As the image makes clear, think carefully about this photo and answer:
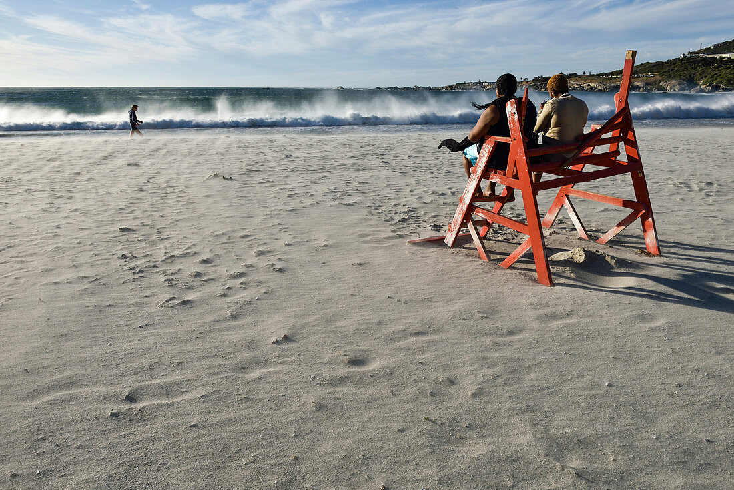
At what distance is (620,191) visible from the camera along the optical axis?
22.4 feet

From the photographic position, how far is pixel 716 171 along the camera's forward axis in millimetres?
7789

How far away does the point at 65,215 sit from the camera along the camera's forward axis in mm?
5465

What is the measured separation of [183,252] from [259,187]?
2808 millimetres

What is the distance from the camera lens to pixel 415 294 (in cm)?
348

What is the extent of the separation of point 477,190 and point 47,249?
13.4 ft

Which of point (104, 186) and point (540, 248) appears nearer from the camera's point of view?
point (540, 248)

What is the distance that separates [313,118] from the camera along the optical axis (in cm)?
2255

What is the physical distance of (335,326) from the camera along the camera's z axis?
9.84 feet

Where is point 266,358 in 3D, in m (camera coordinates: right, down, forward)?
(-0.58, 0.65, 2.64)

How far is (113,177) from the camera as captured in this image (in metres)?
7.73

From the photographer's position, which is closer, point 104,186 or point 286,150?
point 104,186

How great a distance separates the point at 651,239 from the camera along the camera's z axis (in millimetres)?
4164

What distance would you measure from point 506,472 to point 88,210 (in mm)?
5760

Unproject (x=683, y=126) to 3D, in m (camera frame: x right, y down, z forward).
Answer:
(12.42, -4.65, 17.95)

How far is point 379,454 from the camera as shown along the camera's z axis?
1934 mm

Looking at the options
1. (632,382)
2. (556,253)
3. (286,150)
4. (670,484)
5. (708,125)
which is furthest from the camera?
(708,125)

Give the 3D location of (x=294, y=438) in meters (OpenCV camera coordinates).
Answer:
(-0.32, 0.86, 2.03)

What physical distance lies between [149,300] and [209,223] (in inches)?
76.5

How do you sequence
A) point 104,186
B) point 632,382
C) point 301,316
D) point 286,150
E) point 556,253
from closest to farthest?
point 632,382
point 301,316
point 556,253
point 104,186
point 286,150

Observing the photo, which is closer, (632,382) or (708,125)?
(632,382)

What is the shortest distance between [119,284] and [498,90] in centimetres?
356

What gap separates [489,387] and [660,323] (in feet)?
4.75
